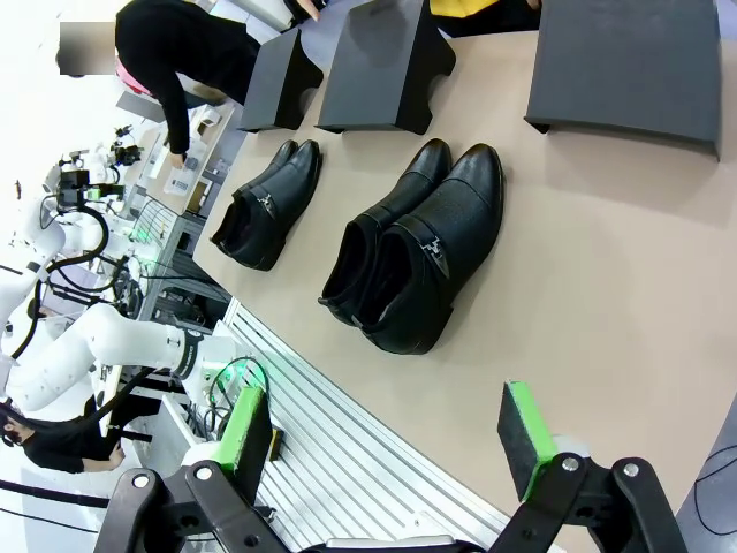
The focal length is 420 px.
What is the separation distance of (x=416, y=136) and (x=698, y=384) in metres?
0.512

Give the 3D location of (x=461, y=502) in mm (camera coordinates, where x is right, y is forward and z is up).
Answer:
(132, 534, -314)

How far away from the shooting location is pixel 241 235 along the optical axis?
0.758 meters

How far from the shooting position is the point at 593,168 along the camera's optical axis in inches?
15.75

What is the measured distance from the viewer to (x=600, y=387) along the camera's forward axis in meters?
0.337

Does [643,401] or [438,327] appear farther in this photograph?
[438,327]

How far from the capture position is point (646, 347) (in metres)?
0.316

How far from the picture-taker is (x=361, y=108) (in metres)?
0.625

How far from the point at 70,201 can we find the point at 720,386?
118.7cm

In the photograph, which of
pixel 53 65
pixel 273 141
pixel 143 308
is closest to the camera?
pixel 273 141

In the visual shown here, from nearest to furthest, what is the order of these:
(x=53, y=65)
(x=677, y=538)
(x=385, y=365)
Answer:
(x=677, y=538) < (x=385, y=365) < (x=53, y=65)

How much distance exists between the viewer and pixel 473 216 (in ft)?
1.477

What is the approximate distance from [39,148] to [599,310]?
385.8 cm

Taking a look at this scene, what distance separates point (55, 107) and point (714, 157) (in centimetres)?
395.9

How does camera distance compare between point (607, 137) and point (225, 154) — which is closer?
point (607, 137)

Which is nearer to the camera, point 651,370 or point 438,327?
point 651,370

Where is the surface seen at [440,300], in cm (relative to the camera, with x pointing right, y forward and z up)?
(7.7, 44.7, -1.7)

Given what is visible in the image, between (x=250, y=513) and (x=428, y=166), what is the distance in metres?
0.490

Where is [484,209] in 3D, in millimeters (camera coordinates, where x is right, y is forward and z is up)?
(130, 454, 85)

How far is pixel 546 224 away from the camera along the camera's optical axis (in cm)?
42.7

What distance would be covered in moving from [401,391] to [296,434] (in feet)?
1.356

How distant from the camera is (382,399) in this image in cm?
51.2

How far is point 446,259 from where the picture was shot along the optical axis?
436mm
